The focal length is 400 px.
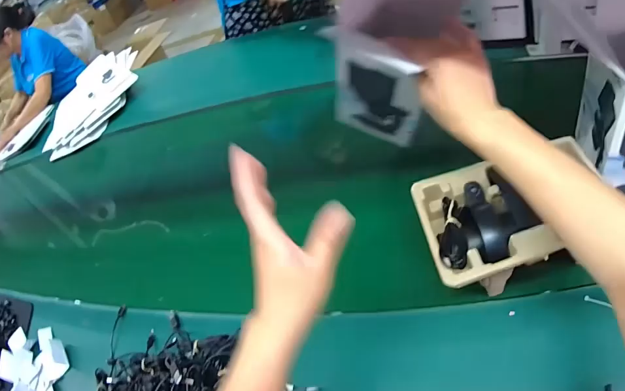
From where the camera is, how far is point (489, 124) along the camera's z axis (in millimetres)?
322

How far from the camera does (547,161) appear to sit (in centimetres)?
29.1

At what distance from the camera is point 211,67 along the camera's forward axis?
3.988 feet

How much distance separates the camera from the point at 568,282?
0.438 metres

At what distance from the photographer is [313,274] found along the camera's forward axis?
311mm

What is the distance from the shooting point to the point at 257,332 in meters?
0.320

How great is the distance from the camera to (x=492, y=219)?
1.440 feet
